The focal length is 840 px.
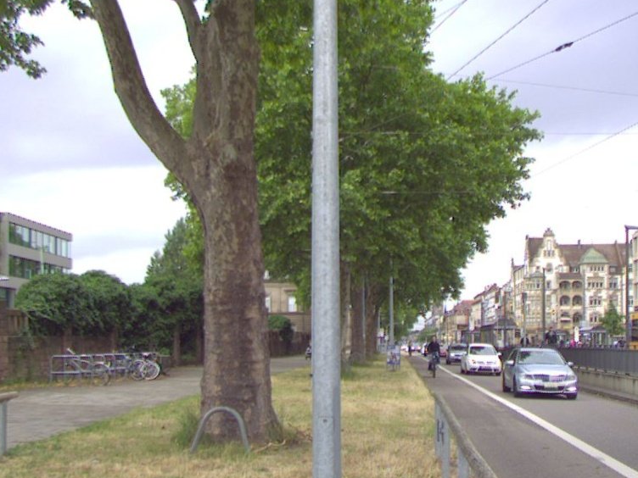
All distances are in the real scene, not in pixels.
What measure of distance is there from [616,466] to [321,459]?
367 cm

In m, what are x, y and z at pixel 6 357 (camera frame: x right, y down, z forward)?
(-8.79, 3.21, 23.55)

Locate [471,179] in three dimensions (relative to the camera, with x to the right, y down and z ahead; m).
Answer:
(5.27, -1.94, 29.46)

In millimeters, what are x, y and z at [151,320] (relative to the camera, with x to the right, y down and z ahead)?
(-8167, 3858, 40909)

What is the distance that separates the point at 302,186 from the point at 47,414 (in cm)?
1547

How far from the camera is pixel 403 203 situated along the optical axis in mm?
30530

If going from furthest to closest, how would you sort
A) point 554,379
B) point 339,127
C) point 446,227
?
point 446,227, point 554,379, point 339,127

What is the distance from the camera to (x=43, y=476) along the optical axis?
854 centimetres

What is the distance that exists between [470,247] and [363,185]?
32.3 m

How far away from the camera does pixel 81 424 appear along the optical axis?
14097mm

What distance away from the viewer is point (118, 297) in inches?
1257

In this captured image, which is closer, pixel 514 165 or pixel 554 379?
pixel 554 379

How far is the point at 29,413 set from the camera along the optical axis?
15838mm

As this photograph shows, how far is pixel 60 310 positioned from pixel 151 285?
551 inches

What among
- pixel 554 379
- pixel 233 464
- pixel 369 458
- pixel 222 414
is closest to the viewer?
pixel 233 464

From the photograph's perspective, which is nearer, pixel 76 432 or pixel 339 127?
pixel 339 127

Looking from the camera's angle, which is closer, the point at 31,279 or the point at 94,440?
the point at 94,440

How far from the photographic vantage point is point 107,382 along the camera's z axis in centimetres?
2575

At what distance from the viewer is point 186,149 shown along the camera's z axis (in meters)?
10.8

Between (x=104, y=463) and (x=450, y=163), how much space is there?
74.4 ft

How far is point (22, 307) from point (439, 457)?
62.0 ft

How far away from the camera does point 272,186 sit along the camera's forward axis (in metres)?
28.0

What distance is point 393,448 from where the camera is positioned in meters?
10.7
